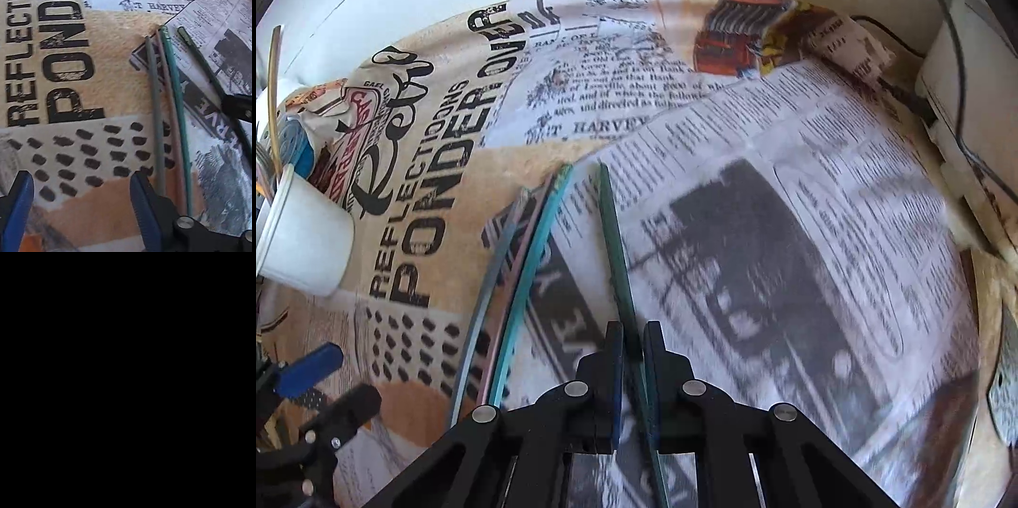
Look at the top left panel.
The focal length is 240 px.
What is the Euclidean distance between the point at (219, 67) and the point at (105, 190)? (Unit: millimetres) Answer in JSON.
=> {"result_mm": 167}
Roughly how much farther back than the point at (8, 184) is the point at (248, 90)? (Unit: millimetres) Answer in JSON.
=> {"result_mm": 94}
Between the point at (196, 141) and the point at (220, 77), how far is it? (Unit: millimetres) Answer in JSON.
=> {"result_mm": 79}
